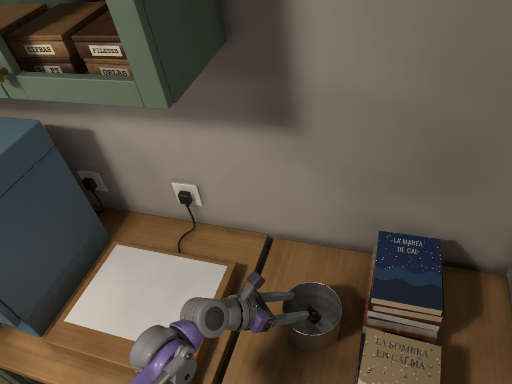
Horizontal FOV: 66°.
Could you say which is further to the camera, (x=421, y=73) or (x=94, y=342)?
(x=94, y=342)

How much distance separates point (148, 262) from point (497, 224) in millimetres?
896

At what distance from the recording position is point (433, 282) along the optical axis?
2.793 ft

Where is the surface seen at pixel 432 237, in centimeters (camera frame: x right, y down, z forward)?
(45.0, 11.6, 101.0)

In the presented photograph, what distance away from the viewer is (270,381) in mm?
895

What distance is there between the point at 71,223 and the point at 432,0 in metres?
1.002

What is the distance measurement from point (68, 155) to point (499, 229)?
122.3 centimetres

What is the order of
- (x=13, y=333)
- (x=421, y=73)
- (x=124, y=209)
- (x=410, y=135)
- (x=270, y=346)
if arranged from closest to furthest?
(x=421, y=73), (x=410, y=135), (x=270, y=346), (x=13, y=333), (x=124, y=209)

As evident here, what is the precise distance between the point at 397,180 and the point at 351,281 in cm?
30.5

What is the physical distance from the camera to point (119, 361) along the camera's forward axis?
3.027 ft

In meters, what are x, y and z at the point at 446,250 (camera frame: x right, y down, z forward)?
(0.493, 0.151, 1.027)

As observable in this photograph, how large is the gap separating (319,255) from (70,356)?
0.702 metres

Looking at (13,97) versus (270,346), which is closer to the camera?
(13,97)

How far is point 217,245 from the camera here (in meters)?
1.202

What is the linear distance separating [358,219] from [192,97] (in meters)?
0.526

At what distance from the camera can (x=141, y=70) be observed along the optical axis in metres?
0.596

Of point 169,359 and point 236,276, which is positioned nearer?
point 169,359

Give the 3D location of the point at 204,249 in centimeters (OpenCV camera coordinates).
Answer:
(-15.5, 17.4, 119.7)

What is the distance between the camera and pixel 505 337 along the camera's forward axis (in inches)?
35.35

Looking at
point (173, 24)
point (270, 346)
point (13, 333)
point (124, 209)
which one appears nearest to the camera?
point (173, 24)

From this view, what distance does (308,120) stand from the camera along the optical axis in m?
0.880

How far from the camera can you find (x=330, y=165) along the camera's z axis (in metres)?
0.950

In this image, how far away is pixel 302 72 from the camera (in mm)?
804
